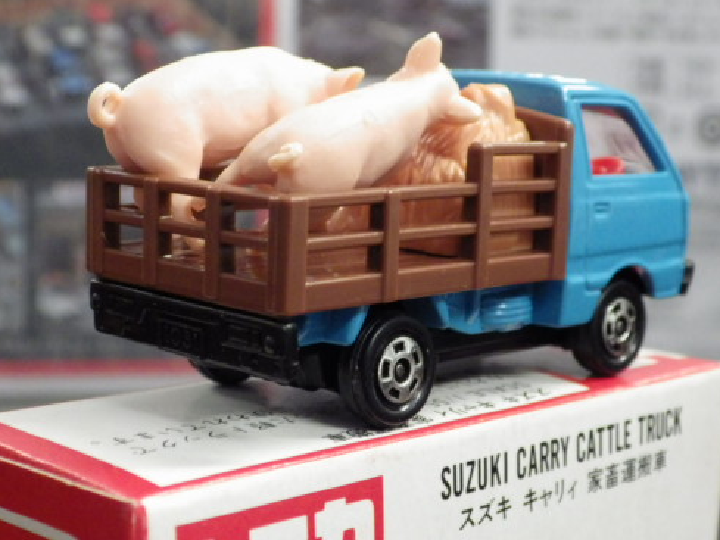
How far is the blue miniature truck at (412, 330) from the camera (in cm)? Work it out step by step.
Edges: (96, 327), (685, 189)
Actual size ≈ 5.9 cm
Apparent size = √((685 - 96)² + (327 - 189)²) = 605 px
Focal length ≈ 1600 px
Distance = focal length · actual size / apparent size = 1600 · 5.9 / 605 = 15.6 cm
